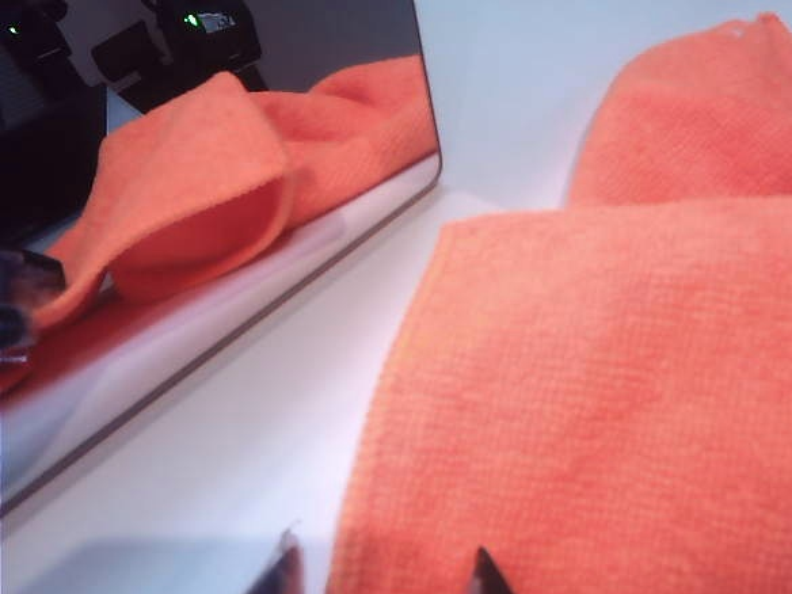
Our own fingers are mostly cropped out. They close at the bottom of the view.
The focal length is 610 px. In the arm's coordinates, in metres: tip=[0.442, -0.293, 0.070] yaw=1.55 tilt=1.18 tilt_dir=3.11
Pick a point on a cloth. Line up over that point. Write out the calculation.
Cloth: pixel (651, 381)
Where the gripper would land: (385, 578)
Offset right in the picture ≈ 0.043 m
Offset up in the picture ≈ 0.030 m
Picture right, in the arm's axes = (cos(yaw), sin(yaw)) = (cos(1.55), sin(1.55)) = (0.021, 1.000)
Picture up, in the arm's axes = (-sin(yaw), cos(yaw)) = (-1.000, 0.021)
Move = offset right · picture right + offset up · picture up = 0.043 · (0.021, 1.000) + 0.030 · (-1.000, 0.021) = (-0.029, 0.044) m
Target = tip + move = (0.442, -0.293) + (-0.029, 0.044) = (0.413, -0.249) m
Length of the move = √((-0.029)² + 0.044²) = 0.053 m
Lined up before the move (within 0.02 m)? 0.053 ≥ 0.02, so no
